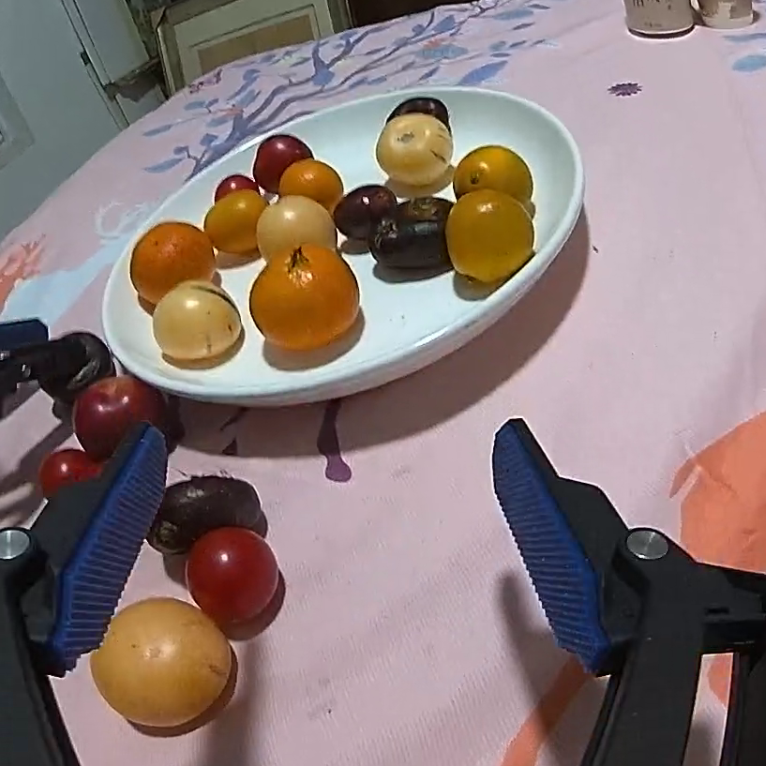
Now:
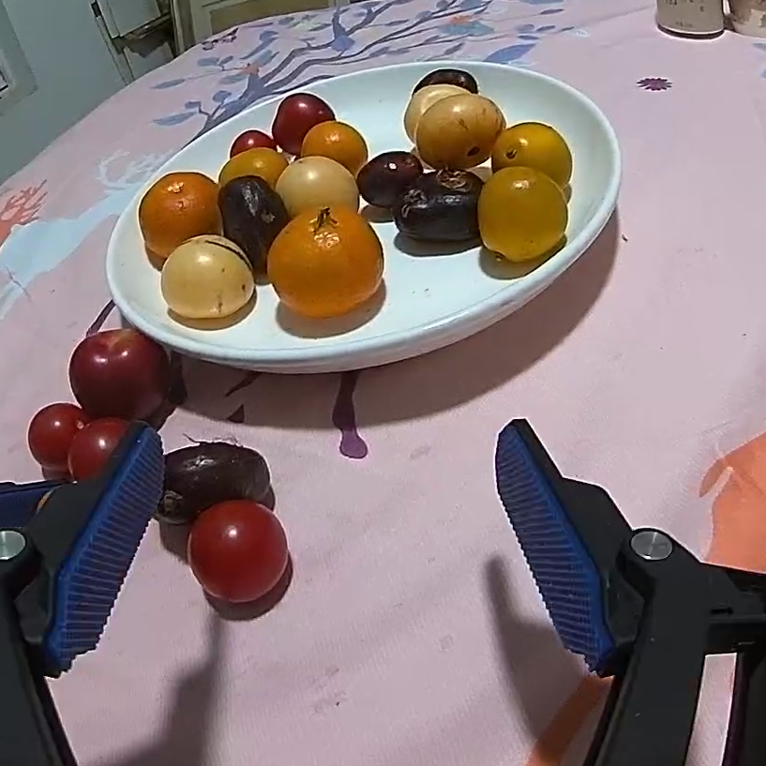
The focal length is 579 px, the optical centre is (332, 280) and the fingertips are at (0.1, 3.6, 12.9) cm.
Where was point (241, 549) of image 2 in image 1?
[234, 573]
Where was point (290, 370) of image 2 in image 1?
[277, 403]
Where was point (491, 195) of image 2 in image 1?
[458, 220]
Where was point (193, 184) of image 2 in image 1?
[179, 232]
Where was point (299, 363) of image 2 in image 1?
[285, 395]
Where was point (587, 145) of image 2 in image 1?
[551, 162]
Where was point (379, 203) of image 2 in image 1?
[357, 236]
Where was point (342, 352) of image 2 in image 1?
[324, 382]
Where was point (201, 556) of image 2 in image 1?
[197, 581]
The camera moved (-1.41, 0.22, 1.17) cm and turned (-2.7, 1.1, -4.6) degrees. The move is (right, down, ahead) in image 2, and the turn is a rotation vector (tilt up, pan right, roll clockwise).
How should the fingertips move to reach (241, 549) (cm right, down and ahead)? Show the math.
Match in image 1: (234, 573)
Lens distortion: too large to triangulate
Estimated depth ≈ 14.5 cm
Right of the camera ≈ -2.5 cm
Down from the camera ≈ 7.3 cm
Offset = (right, down, depth) − fingertips = (-2.5, 7.3, 14.5) − (0.1, 3.6, 12.9) = (-2.6, 3.7, 1.6) cm
Is that point where the fingertips would close? no
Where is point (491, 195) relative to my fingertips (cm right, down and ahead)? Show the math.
Match in image 1: (458, 220)
Lens distortion: too large to triangulate
Estimated depth ≈ 21.9 cm
Right of the camera ≈ 6.2 cm
Down from the camera ≈ -3.3 cm
Offset = (right, down, depth) − fingertips = (6.2, -3.3, 21.9) − (0.1, 3.6, 12.9) = (6.1, -6.9, 9.0) cm
Is that point where the fingertips would close? no
